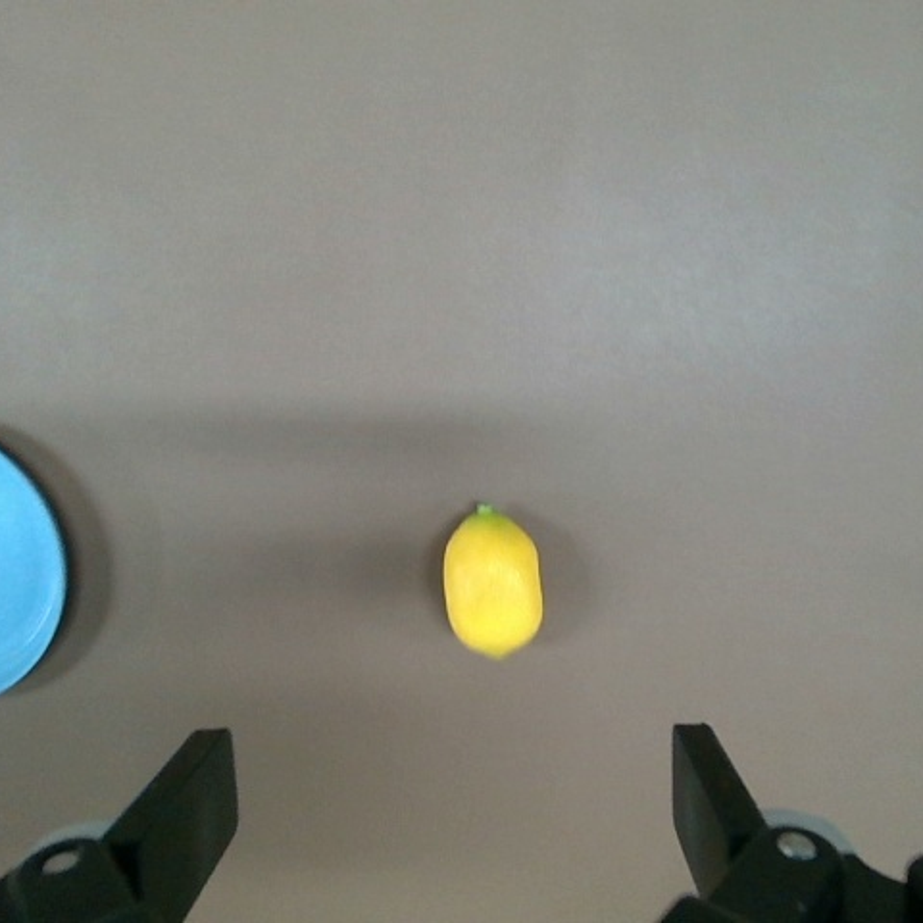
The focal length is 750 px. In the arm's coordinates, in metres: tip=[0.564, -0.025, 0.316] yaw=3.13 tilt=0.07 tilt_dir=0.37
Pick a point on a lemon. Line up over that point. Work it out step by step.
Lemon: at (493, 591)
Where the gripper would land: (515, 487)
Gap right in the image ≈ -0.010 m
Gap up in the image ≈ -0.050 m
Image right, in the arm's axes = (cos(yaw), sin(yaw)) = (cos(3.13), sin(3.13)) = (-1.000, 0.012)
Image up, in the arm's axes = (-sin(yaw), cos(yaw)) = (-0.012, -1.000)
Move = gap right × image right + gap up × image up = -0.010 × (-1.000, 0.012) + (-0.050) × (-0.012, -1.000) = (0.011, 0.050) m
New position = tip + move = (0.564, -0.025) + (0.011, 0.050) = (0.575, 0.025) m
Distance to move = √(0.011² + 0.050²) = 0.051 m
Lined up to begin with (within 0.02 m)? 0.051 ≥ 0.02, so no
